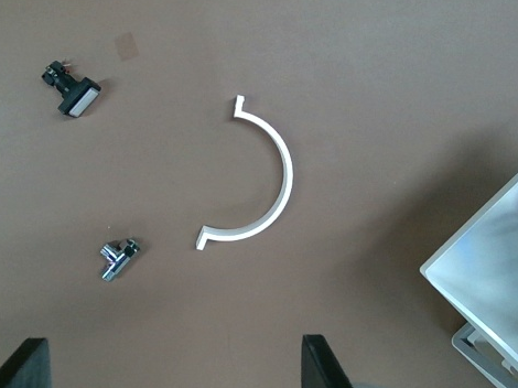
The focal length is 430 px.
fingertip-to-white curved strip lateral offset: 16 millimetres right
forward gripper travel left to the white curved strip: 359 millimetres
